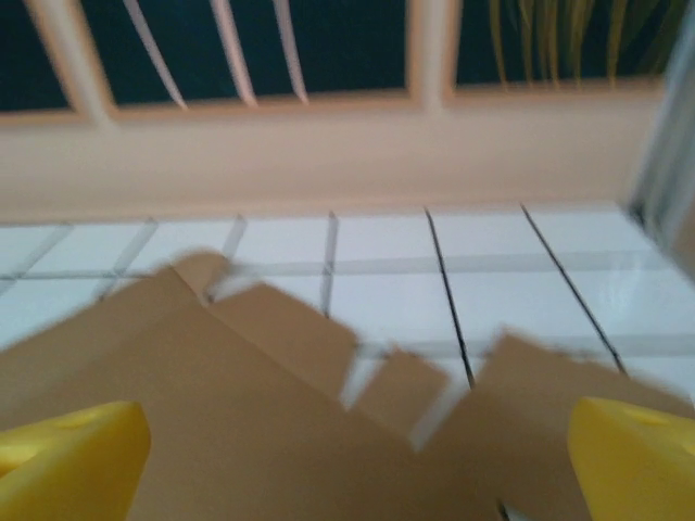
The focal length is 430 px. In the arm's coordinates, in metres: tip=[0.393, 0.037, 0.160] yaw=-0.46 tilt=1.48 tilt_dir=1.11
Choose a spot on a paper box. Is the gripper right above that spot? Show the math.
Paper box: at (217, 402)
Where the gripper would land: below the picture
Error right in the picture ≈ -0.093 m
Error up in the picture ≈ 0.126 m
Picture right, in the arm's axes = (cos(yaw), sin(yaw)) = (cos(-0.46), sin(-0.46)) = (0.896, -0.444)
Picture up, in the arm's axes = (-sin(yaw), cos(yaw)) = (0.444, 0.896)
Move = error right * picture right + error up * picture up = -0.093 * (0.896, -0.444) + 0.126 * (0.444, 0.896) = (-0.027, 0.154) m
Goal = tip + move = (0.393, 0.037) + (-0.027, 0.154) = (0.366, 0.191) m
Length of the move = sqrt((-0.027)^2 + 0.154^2) = 0.156 m
Lined up (within 0.02 m)? 0.156 >= 0.02, so no
